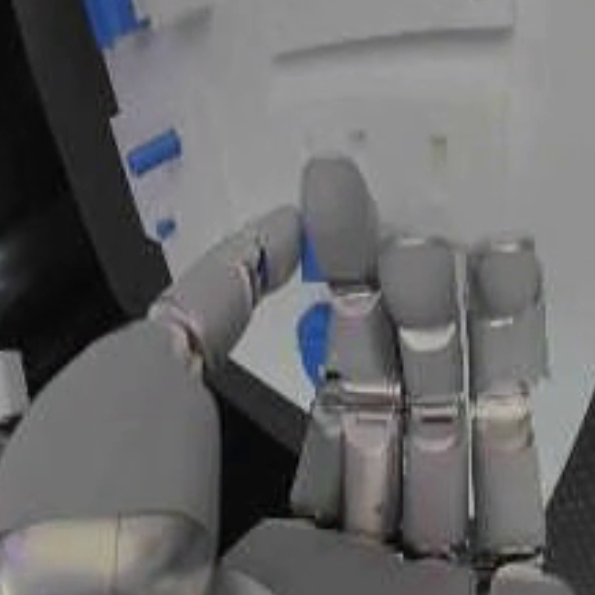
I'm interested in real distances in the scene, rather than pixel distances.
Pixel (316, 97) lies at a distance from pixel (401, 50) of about 4.6 cm.
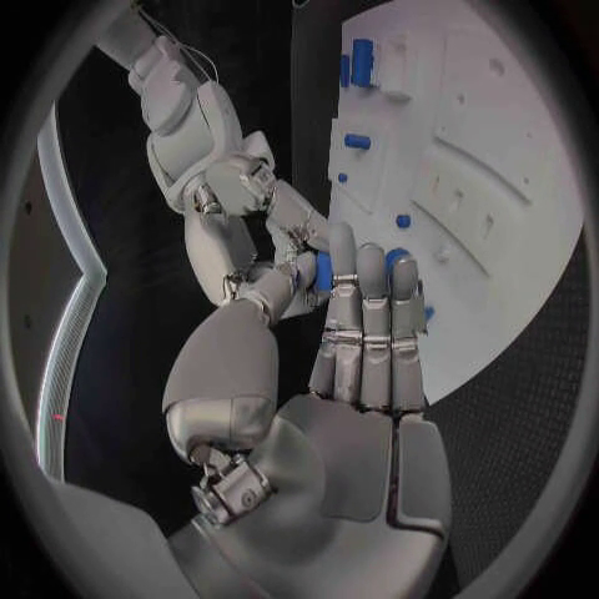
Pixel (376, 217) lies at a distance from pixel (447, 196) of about 13.2 cm.
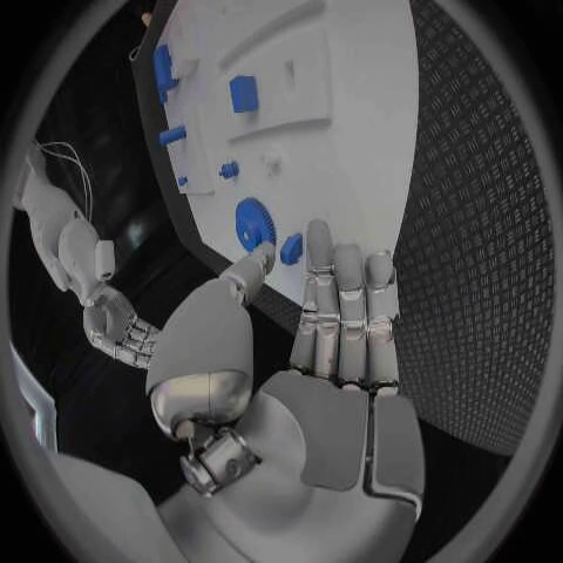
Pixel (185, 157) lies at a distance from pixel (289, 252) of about 22.1 cm.
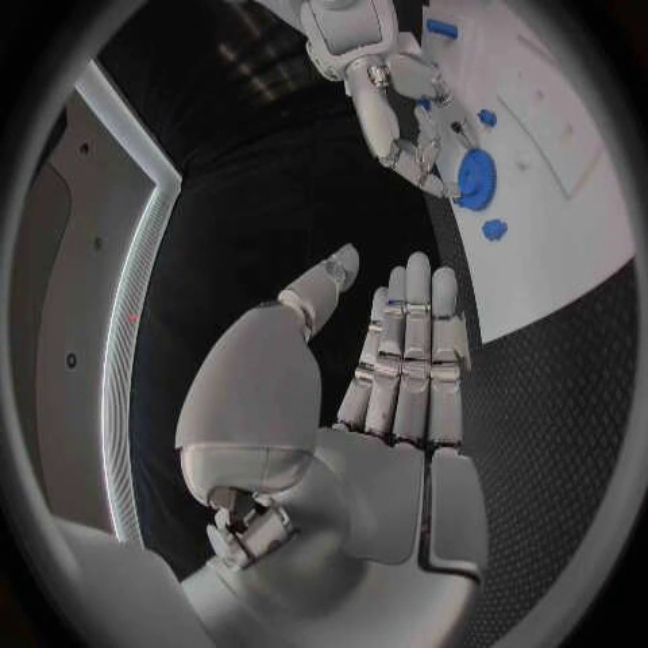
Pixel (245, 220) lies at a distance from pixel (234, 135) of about 86.4 cm.
